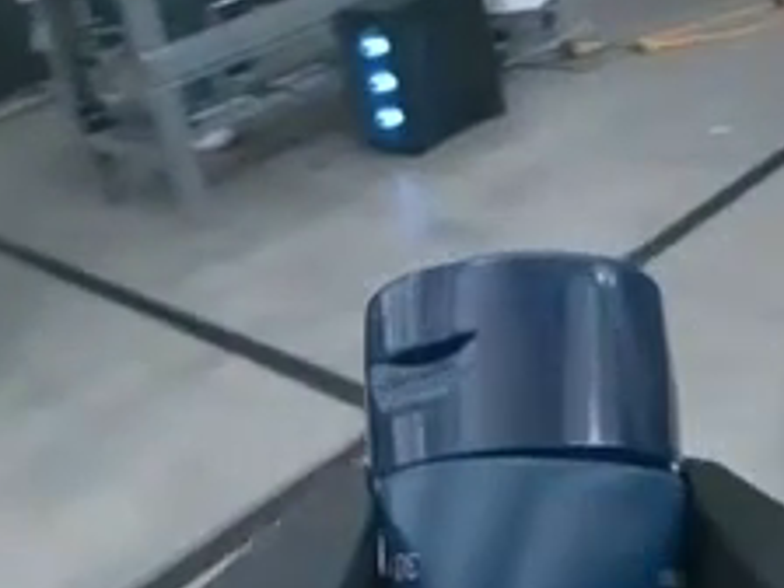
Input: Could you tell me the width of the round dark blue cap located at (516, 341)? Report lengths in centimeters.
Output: Around 1.6 centimeters across.
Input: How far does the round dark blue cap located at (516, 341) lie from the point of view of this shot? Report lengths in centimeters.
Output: Roughly 9.2 centimeters.
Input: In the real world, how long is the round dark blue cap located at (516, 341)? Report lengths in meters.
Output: Looks like 0.025 meters.
